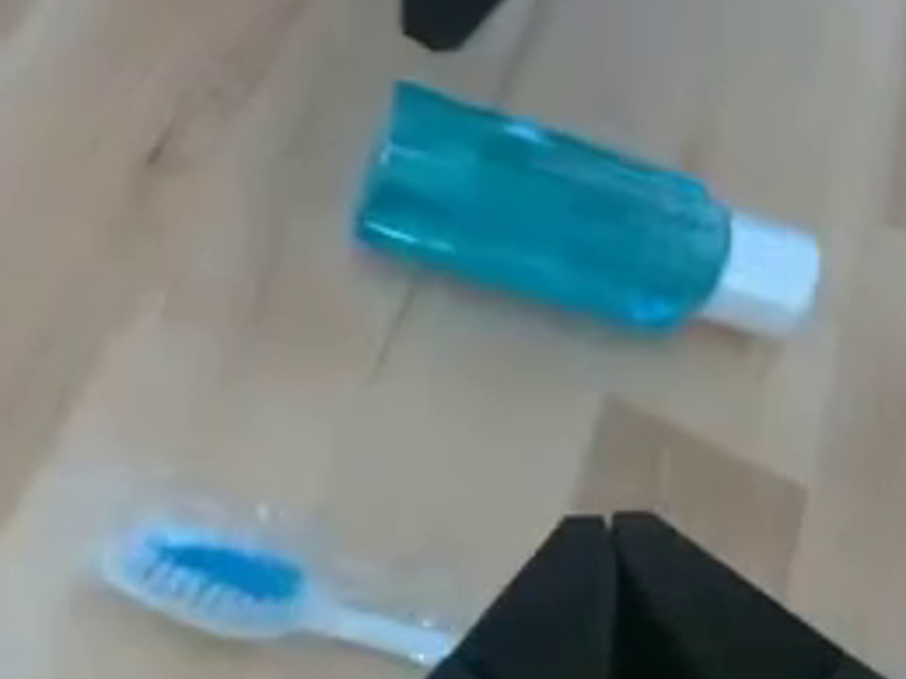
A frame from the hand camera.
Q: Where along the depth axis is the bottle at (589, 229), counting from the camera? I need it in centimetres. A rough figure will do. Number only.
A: 22
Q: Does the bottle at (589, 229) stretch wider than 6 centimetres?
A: no
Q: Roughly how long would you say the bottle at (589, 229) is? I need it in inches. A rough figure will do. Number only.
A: 4
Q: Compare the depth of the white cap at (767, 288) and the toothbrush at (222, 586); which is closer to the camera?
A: toothbrush
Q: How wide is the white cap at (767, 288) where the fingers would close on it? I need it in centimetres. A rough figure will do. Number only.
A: 2
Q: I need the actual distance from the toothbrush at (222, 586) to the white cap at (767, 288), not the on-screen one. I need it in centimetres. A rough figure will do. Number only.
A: 12
